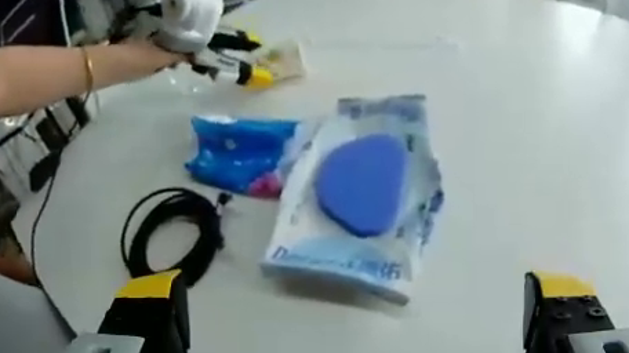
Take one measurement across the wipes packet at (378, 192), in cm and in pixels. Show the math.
Actual size: about 12.8 cm
Endpoints: (291, 170), (438, 207)
Apparent size = sqrt((438 - 291)^2 + (207 - 170)^2) = 152 px
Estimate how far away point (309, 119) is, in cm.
34.0
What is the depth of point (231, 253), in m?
0.214
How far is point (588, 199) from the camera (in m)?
0.206
